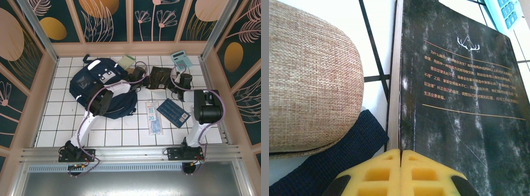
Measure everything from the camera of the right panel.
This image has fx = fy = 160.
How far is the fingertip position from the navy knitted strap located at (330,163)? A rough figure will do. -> I estimate 4 cm.
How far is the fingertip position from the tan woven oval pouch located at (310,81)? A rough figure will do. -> I estimate 6 cm.
